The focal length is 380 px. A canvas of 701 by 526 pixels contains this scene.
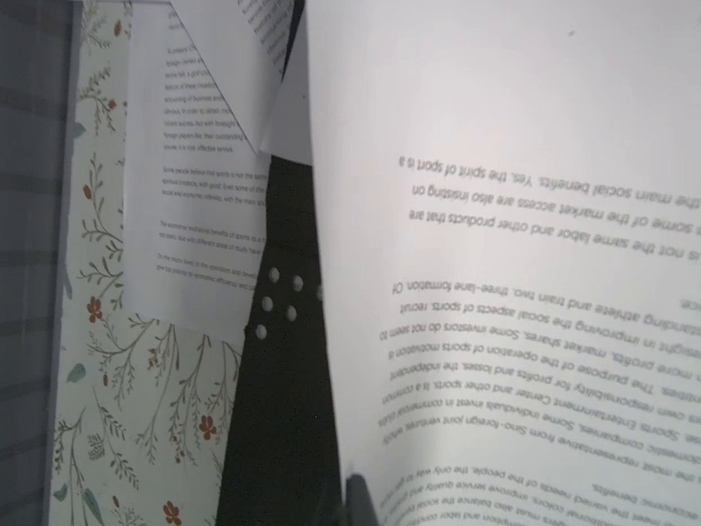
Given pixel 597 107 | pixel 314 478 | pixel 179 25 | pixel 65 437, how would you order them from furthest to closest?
pixel 65 437
pixel 179 25
pixel 314 478
pixel 597 107

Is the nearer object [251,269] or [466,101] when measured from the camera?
[466,101]

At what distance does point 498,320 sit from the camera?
141 millimetres

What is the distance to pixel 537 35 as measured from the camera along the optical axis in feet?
0.40

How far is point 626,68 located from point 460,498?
0.15 metres

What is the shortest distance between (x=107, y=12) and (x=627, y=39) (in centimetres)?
29.1

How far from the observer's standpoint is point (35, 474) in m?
0.36

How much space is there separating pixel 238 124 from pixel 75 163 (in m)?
0.15

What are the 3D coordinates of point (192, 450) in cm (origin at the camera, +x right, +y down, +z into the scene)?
(-10.2, 11.4, 23.9)

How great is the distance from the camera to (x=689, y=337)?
122 mm

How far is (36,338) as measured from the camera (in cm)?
33.1

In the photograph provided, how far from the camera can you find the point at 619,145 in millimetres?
121

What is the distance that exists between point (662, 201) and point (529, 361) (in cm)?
6.3

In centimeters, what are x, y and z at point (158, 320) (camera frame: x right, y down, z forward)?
(-12.7, 3.6, 24.7)

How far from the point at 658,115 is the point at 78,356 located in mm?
365

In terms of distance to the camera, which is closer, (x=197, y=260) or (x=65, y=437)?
(x=197, y=260)

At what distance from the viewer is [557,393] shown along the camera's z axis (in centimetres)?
13.9

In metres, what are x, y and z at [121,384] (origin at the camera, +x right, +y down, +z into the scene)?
(-0.166, 0.082, 0.269)

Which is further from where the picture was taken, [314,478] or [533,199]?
[314,478]

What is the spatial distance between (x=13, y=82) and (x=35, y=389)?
0.799ft

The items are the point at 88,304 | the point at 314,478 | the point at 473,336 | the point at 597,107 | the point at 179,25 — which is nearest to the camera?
the point at 597,107

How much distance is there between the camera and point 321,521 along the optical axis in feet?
0.24

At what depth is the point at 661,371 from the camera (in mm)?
126
